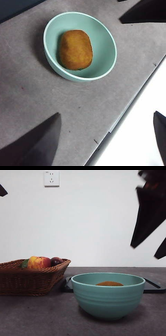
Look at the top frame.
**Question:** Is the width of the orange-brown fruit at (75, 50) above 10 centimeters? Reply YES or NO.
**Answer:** NO

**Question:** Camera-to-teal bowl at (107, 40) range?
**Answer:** roughly 34.7 centimeters

